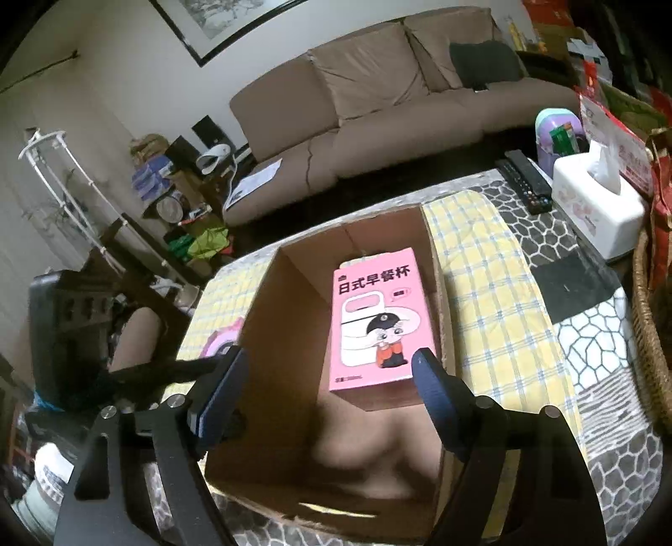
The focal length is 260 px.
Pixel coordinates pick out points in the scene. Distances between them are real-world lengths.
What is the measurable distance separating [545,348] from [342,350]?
241 mm

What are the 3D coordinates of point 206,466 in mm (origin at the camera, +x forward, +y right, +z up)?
(161, -107, -162)

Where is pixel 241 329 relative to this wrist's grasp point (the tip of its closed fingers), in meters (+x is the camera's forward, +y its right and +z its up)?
(0.126, -0.093, -0.016)

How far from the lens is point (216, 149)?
119.3 cm

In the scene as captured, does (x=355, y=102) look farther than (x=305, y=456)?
Yes

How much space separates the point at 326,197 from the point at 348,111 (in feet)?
1.802

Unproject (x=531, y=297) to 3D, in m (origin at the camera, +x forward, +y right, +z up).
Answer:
(0.261, 0.263, -0.025)

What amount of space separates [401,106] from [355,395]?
4.168ft

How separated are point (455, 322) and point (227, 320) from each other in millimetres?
467

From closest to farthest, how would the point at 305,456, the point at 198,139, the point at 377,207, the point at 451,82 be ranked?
the point at 305,456
the point at 377,207
the point at 451,82
the point at 198,139

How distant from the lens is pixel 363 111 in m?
1.120

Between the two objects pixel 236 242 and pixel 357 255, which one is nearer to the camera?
pixel 357 255

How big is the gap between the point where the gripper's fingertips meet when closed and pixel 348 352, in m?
0.110

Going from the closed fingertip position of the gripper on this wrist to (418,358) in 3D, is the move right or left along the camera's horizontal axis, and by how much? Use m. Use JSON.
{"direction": "right", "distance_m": 0.038}

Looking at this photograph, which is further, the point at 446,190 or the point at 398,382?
the point at 446,190

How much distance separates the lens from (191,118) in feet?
4.703

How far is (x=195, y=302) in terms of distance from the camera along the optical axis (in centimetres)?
124.8

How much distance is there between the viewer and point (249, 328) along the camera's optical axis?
0.865 ft

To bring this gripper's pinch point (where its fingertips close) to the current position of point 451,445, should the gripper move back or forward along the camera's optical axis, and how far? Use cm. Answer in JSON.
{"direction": "back", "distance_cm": 6.3}

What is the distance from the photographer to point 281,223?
3.837 feet

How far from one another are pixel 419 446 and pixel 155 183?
2.053m

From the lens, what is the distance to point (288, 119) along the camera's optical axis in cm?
129.7

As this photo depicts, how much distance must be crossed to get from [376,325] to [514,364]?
0.578 feet

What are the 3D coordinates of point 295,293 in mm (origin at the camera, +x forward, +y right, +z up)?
(339, -45, -19)

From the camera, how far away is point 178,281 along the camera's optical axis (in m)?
1.328

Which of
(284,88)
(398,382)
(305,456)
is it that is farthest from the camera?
(284,88)

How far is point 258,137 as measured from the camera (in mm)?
1408
